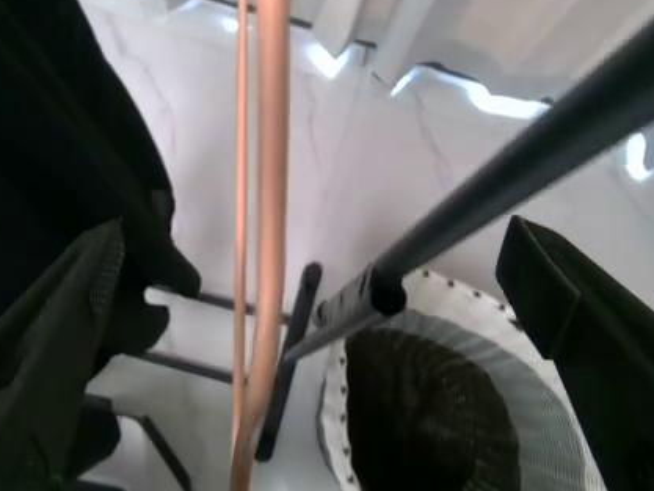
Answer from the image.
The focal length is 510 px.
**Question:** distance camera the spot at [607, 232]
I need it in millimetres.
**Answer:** 1248

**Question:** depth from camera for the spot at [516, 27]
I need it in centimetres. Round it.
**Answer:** 108

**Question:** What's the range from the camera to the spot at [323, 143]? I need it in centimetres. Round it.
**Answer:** 117

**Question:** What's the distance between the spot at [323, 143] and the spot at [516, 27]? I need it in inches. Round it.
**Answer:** 18

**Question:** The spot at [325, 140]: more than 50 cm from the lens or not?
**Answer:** Yes.

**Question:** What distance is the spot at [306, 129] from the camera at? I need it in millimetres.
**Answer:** 1173

